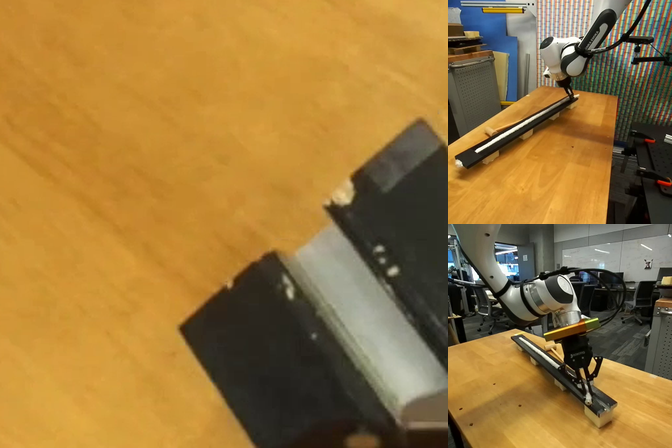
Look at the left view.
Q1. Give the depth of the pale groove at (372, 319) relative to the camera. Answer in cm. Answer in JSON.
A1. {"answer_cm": 18}

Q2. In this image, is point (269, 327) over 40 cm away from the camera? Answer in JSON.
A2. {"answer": false}

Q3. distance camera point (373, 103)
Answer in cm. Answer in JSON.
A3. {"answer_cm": 26}

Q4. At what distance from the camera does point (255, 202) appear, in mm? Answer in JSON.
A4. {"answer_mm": 266}

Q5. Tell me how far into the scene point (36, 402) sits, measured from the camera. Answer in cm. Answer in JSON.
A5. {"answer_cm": 28}

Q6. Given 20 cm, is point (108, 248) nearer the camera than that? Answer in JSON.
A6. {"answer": false}

